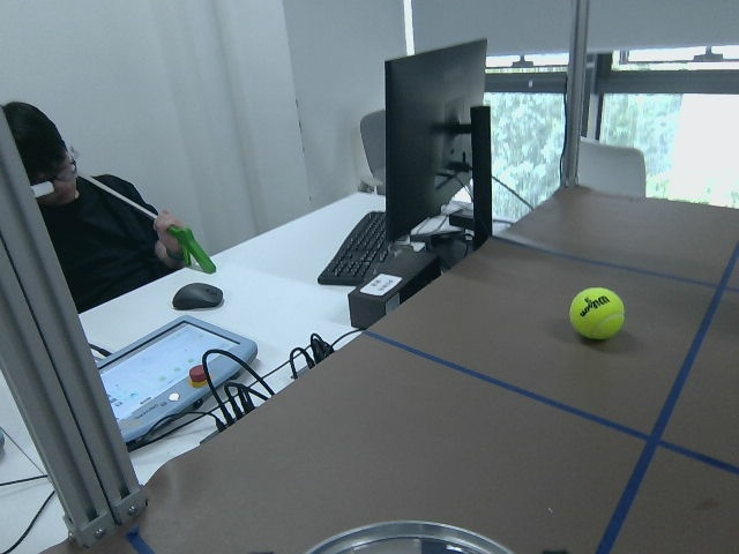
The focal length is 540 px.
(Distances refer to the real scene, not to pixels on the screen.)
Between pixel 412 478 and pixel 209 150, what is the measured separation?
2.294 meters

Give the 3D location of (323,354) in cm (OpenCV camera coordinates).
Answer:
(-6.9, 11.5, 81.2)

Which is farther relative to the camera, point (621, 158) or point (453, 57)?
point (621, 158)

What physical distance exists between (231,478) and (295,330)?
1.556 ft

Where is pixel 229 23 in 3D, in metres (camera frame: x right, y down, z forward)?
(-0.591, -1.077, 2.254)

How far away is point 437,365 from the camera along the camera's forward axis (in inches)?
27.72

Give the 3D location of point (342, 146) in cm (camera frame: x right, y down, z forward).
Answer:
(-12.7, -62.2, 250.3)

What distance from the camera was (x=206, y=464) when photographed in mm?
572

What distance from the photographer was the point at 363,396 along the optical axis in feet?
2.161

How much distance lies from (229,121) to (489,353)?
2057 mm

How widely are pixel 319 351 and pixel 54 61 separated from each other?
1.969 meters

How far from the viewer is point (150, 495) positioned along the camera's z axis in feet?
1.756

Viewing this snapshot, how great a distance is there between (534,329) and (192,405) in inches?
20.20

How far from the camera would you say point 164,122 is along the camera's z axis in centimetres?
249.0

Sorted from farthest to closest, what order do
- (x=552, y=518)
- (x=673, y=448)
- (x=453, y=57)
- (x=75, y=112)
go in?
(x=75, y=112)
(x=453, y=57)
(x=673, y=448)
(x=552, y=518)

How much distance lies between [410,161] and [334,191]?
154.9 cm

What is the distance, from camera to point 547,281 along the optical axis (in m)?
0.894

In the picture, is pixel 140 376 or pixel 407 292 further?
pixel 407 292

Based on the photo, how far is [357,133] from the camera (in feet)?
8.419

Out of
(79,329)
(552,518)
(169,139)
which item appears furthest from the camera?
(169,139)

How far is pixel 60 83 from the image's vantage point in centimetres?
212.1

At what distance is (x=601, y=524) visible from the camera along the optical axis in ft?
1.551

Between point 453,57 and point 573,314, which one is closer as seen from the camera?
point 573,314
